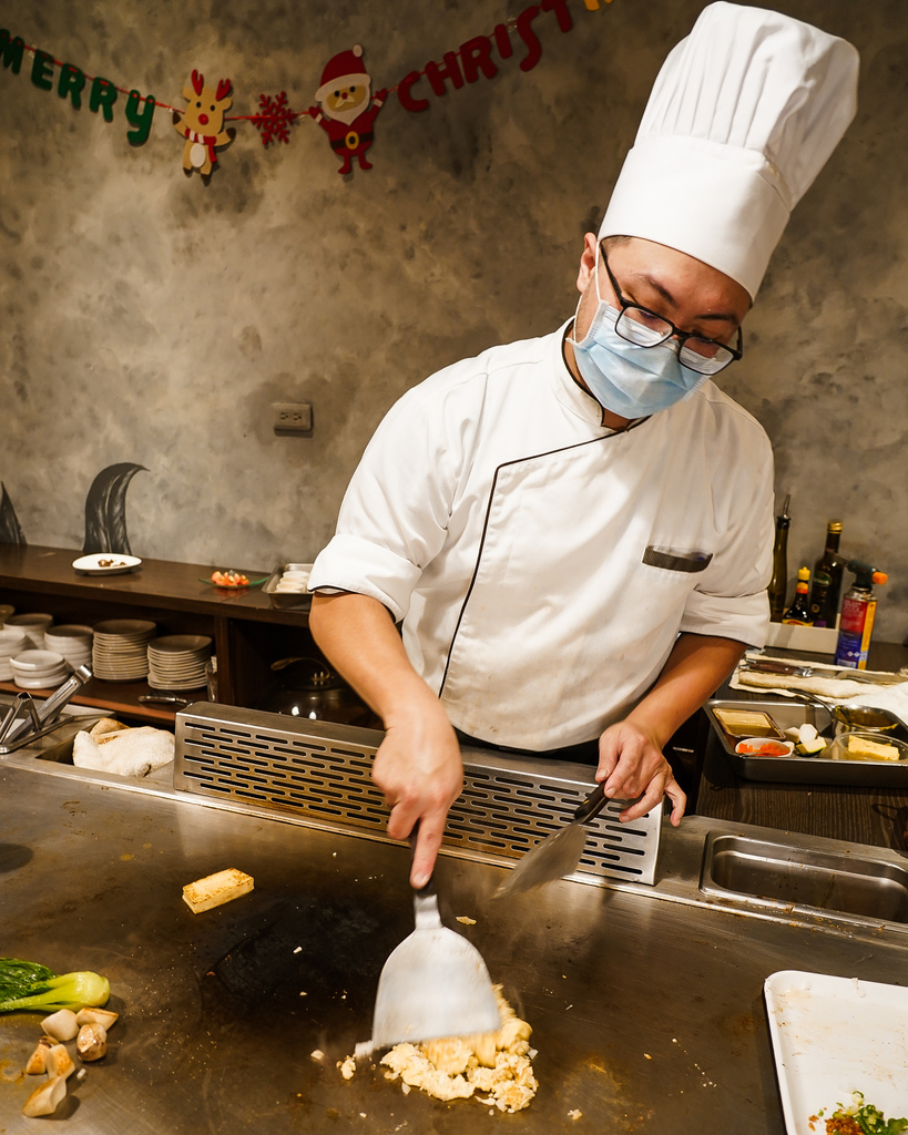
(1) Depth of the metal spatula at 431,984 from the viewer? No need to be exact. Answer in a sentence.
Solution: The metal spatula at 431,984 appears at a camera distance of 0.99 m.
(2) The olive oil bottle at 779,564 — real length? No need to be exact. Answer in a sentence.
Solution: From one end to the other, the olive oil bottle at 779,564 is roughly 0.27 m.
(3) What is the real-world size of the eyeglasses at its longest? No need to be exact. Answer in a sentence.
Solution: The longest visible dimension of the eyeglasses is 0.17 m.
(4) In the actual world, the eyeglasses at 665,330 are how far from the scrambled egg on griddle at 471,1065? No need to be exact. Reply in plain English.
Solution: Straight-line distance, the eyeglasses at 665,330 to the scrambled egg on griddle at 471,1065: 0.74 m.
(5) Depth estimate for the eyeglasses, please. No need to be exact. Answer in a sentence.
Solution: In camera coordinates, the eyeglasses have a depth of 1.16 m.
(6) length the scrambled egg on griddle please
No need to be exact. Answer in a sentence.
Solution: Lengthwise, the scrambled egg on griddle comes in at around 0.16 m.
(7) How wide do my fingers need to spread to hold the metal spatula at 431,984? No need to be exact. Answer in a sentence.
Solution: A gripper closing on the metal spatula at 431,984 needs an opening of about 0.10 m.
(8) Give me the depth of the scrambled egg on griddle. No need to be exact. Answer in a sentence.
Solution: From the viewpoint of this photo, the scrambled egg on griddle is 0.96 m away.
